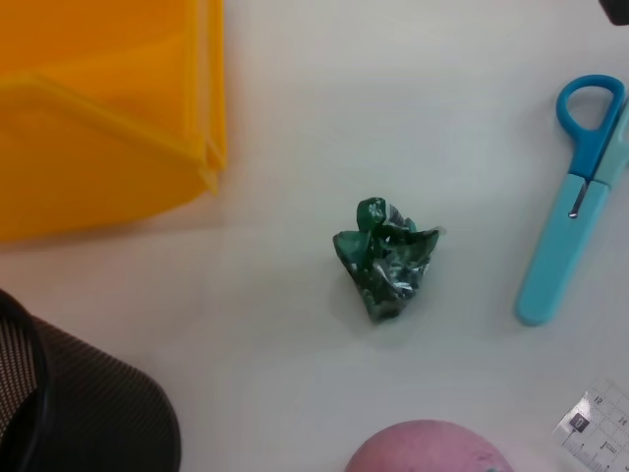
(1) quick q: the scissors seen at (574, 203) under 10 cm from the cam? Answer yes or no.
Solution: No
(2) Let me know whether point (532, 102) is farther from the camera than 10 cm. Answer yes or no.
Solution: Yes
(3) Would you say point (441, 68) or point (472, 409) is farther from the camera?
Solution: Farther: point (441, 68)
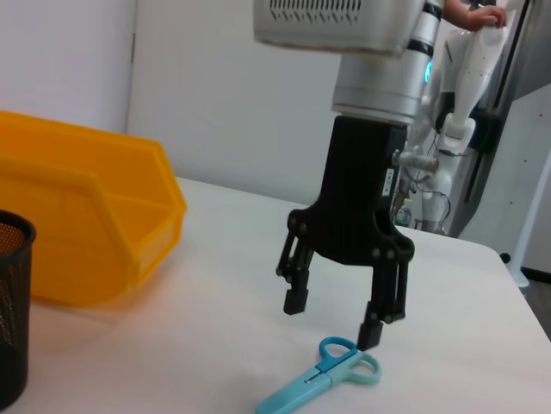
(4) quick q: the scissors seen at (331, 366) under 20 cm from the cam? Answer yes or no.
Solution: No
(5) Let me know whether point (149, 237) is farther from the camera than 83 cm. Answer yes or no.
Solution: No
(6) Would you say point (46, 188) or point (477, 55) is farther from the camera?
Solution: Farther: point (477, 55)
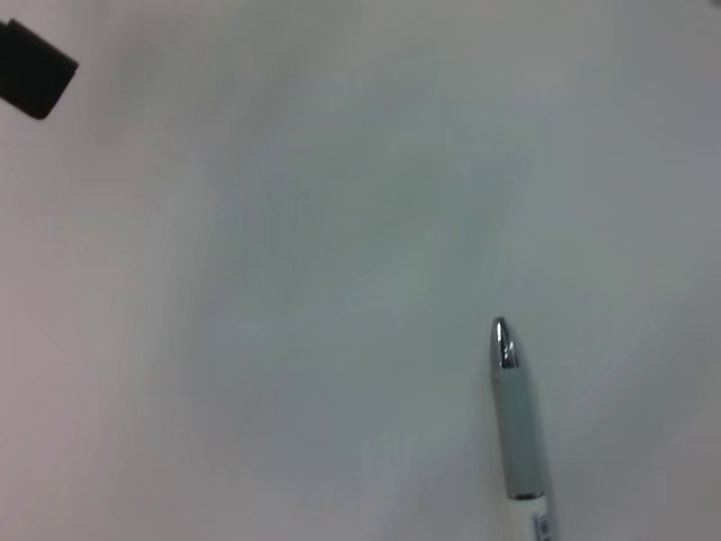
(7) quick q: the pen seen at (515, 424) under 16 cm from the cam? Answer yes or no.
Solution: No
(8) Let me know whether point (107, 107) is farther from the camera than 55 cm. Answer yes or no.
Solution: No
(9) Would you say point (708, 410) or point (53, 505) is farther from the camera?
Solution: Farther: point (53, 505)
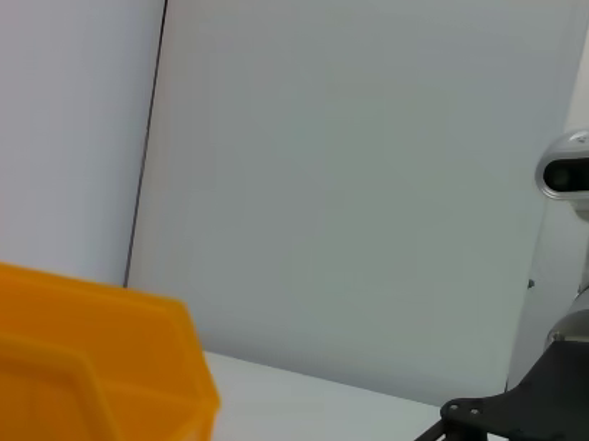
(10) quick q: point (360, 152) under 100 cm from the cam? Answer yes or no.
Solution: Yes
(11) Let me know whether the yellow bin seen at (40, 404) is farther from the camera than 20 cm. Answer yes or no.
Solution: Yes
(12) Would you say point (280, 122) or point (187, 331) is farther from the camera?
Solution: Farther: point (280, 122)
